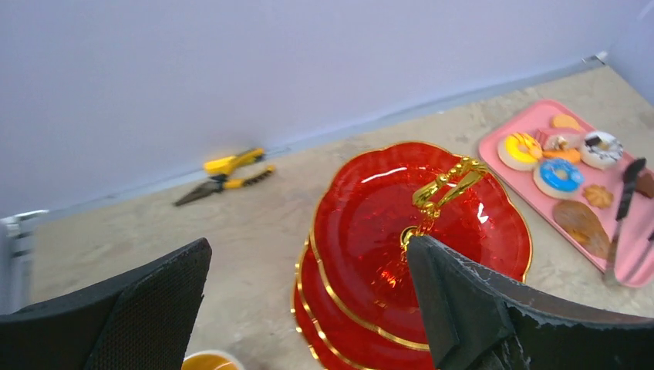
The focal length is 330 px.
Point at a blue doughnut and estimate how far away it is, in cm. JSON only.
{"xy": [566, 185], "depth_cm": 51.3}
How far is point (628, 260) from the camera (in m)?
0.488
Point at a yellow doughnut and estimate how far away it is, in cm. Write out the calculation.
Location: (518, 149)
Endpoints: (507, 138), (534, 166)
Size in the image = sqrt((534 - 507)^2 + (166 - 138)^2) = 39 px
Physical size ≈ 6.3 cm
Distance = focal length * physical size / size in the image = 330 * 6.3 / 39 = 53.3 cm
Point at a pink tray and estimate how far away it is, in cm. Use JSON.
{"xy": [532, 119], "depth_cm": 61.3}
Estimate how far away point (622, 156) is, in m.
0.575
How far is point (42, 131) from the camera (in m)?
0.405
